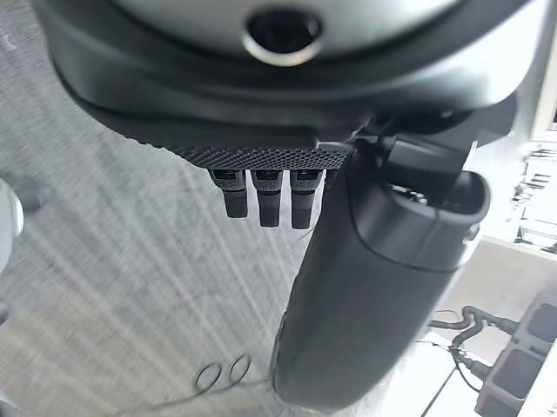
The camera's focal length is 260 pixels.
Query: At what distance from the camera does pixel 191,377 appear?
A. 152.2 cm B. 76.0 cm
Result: B
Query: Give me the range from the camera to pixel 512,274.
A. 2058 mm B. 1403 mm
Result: B
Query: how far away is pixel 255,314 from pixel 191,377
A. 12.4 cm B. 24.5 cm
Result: B
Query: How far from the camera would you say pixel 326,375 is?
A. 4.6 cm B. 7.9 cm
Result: B
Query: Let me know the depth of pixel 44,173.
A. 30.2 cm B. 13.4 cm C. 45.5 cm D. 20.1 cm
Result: C
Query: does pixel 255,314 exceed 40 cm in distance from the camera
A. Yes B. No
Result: A
